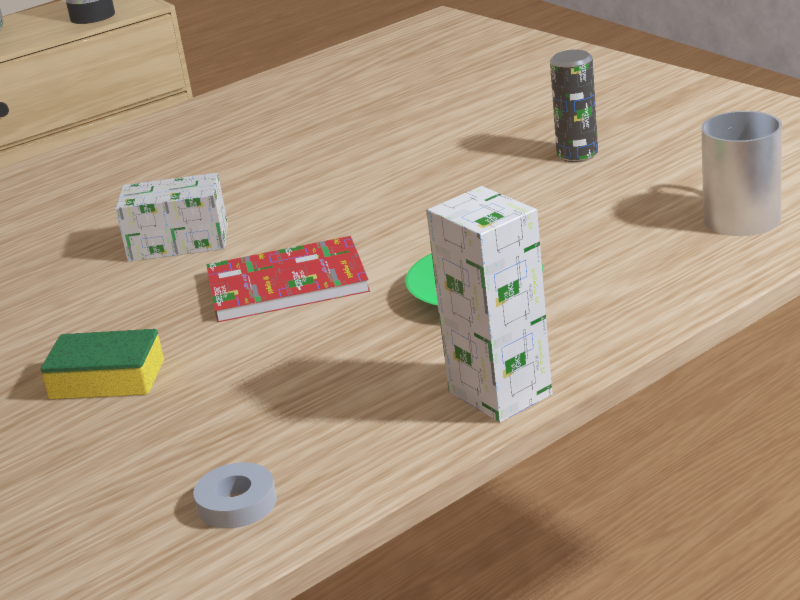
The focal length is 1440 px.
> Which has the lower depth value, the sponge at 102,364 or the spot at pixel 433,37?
The sponge at 102,364 is in front.
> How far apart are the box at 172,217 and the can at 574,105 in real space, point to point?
Around 51cm, point to point.
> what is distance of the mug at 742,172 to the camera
Around 156cm.
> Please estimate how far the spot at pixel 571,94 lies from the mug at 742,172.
Somewhere around 29cm.
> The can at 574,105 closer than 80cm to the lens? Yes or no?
No
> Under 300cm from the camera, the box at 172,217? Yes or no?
Yes
